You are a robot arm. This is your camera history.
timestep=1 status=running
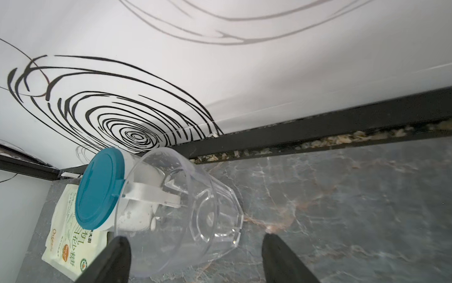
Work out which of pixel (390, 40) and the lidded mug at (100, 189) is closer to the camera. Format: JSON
{"answer": "pixel (390, 40)"}
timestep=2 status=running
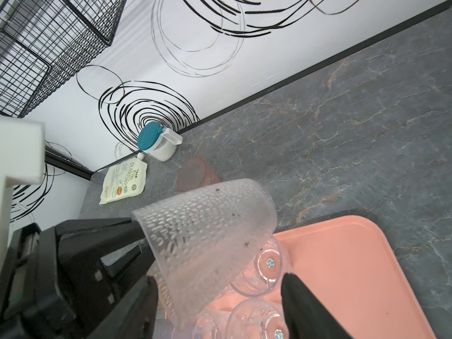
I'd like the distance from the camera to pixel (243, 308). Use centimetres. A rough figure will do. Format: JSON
{"answer_cm": 33}
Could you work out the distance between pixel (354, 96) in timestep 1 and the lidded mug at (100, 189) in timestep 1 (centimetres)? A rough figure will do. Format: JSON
{"answer_cm": 26}
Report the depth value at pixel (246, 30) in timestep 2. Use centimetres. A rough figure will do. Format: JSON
{"answer_cm": 43}
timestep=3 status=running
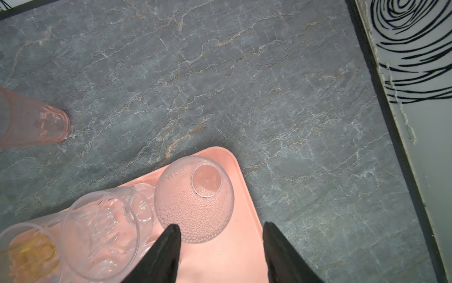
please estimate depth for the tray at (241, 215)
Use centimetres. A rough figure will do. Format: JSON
{"answer_cm": 24}
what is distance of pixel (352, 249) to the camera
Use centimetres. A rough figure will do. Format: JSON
{"answer_cm": 24}
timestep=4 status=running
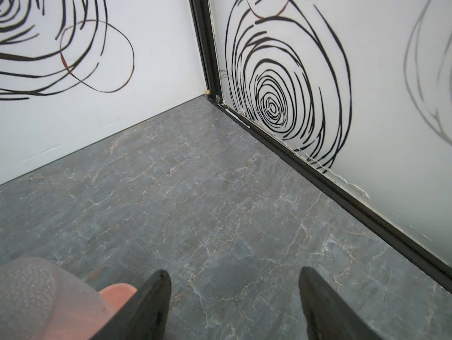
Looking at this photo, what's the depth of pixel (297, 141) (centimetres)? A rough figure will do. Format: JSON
{"answer_cm": 35}
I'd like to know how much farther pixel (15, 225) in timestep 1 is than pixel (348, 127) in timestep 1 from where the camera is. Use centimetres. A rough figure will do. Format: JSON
{"answer_cm": 28}
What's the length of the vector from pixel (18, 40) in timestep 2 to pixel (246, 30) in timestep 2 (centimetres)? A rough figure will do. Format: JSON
{"answer_cm": 50}
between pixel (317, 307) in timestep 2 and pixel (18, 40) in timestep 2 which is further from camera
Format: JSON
{"answer": "pixel (18, 40) in timestep 2"}
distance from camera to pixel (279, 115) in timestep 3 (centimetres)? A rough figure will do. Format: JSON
{"answer_cm": 25}
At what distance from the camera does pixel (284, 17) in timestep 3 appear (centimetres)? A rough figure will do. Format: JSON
{"answer_cm": 26}
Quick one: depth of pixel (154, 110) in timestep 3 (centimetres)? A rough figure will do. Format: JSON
{"answer_cm": 26}
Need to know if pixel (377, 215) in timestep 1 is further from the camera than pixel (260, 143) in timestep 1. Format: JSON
{"answer": false}
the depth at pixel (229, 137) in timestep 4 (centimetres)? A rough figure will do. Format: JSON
{"answer_cm": 35}
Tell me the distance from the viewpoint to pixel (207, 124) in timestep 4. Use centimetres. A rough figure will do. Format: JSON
{"answer_cm": 39}
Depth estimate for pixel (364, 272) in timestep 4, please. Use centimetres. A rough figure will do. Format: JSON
{"answer_cm": 18}
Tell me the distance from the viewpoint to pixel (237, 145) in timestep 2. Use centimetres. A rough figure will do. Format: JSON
{"answer_cm": 48}
